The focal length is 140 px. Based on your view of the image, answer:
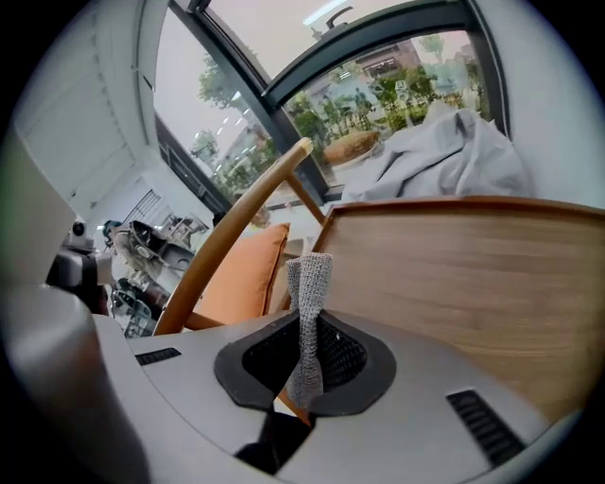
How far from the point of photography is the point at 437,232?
0.140 m

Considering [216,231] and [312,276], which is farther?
[216,231]

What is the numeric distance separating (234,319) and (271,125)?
2.763 feet

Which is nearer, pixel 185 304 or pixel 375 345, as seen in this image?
pixel 375 345

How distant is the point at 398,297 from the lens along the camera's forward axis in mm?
129

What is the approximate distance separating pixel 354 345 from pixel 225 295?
54.4cm

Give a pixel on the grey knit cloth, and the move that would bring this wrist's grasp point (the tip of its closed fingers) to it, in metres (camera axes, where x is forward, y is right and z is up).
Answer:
(311, 279), offset (-0.009, 0.009, 0.027)

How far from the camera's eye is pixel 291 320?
0.285 feet

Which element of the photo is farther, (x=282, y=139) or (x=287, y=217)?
(x=287, y=217)

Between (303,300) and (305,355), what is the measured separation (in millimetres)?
45

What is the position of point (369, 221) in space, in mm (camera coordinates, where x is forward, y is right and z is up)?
(212, 95, 32)

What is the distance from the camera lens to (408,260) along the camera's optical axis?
145 millimetres

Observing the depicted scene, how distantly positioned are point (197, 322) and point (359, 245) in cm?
22.3

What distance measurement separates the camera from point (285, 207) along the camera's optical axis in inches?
46.57

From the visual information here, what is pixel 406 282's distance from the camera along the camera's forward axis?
134 mm

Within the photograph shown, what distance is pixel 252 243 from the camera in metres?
0.617

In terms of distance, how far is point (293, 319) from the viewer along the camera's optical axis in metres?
0.088

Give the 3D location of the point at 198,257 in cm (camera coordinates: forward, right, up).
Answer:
(13.0, -11.8, -1.7)
